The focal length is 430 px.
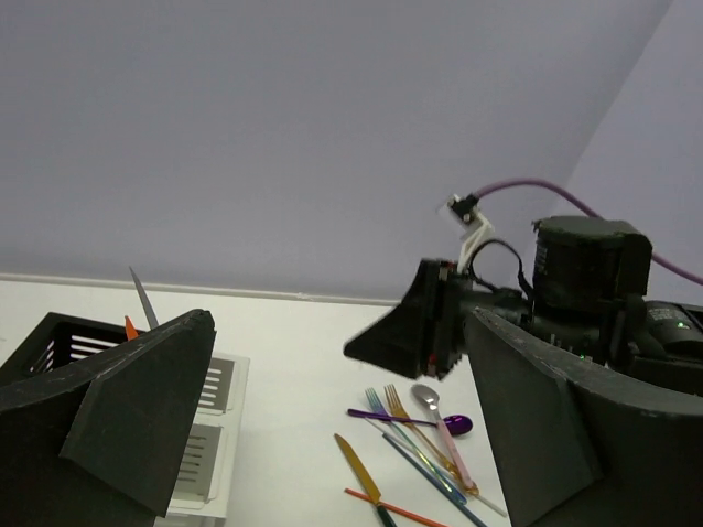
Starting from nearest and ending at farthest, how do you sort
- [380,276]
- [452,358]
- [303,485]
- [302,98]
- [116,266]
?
1. [452,358]
2. [303,485]
3. [302,98]
4. [116,266]
5. [380,276]

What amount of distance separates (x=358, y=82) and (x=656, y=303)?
1.801ft

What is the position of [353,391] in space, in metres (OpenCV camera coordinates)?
(0.003, 0.205, 0.686)

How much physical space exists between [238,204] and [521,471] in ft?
2.354

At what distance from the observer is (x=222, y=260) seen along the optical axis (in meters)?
0.809

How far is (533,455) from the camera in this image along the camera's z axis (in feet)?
0.302

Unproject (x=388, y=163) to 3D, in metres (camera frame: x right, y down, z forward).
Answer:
(0.070, -0.187, 0.814)

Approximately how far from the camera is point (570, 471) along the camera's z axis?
0.076m

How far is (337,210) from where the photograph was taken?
83.3 cm

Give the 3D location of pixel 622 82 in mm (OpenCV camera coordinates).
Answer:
(562, -376, 887)

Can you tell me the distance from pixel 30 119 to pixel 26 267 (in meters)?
0.246

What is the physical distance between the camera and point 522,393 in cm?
9.8

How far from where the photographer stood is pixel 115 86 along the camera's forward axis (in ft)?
1.951

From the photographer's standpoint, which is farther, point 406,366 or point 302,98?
point 302,98

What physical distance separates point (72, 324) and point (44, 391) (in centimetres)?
44.0

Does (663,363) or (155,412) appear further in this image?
(663,363)

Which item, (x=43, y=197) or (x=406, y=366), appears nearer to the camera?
(x=406, y=366)

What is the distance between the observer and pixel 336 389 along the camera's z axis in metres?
0.679

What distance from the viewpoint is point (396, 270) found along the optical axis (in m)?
0.976

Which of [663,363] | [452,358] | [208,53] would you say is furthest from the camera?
[208,53]

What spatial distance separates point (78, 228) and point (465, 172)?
2.334ft

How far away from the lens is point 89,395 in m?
0.080

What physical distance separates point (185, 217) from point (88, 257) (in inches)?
6.76
